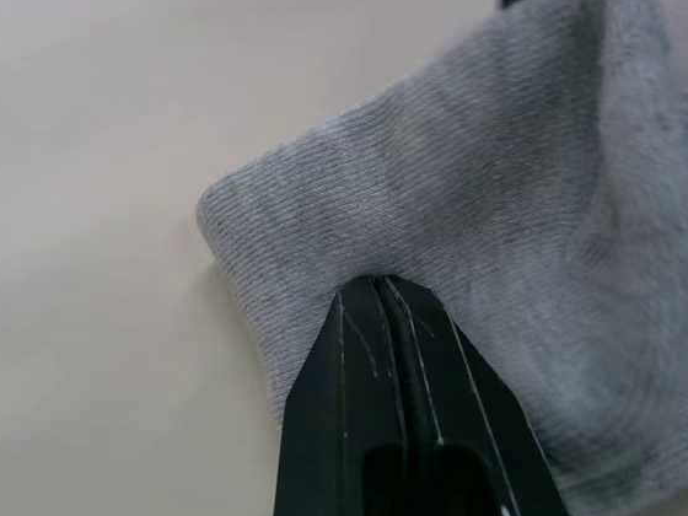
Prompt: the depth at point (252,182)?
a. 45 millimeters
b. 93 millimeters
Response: b

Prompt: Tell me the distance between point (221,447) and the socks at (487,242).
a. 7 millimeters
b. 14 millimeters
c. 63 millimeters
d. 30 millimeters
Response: c

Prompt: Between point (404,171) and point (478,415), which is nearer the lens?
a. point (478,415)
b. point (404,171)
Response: a

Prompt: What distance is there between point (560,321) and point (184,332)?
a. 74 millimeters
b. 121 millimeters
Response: a

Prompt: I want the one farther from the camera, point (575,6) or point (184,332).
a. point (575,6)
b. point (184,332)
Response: b

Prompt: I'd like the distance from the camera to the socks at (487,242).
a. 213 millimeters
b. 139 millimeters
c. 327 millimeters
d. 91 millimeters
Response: d

